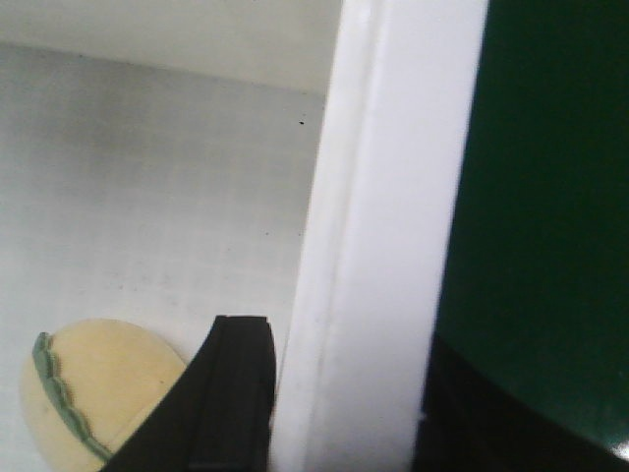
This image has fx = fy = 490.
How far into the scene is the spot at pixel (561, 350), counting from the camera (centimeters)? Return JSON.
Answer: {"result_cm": 30}
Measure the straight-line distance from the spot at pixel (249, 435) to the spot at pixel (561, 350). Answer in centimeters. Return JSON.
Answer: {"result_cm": 28}
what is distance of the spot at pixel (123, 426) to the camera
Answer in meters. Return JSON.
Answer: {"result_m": 0.22}
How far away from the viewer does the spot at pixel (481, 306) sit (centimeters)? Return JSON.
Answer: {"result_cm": 30}
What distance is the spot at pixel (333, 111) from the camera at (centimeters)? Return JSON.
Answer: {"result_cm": 8}
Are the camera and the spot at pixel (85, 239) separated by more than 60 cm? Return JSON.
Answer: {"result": false}
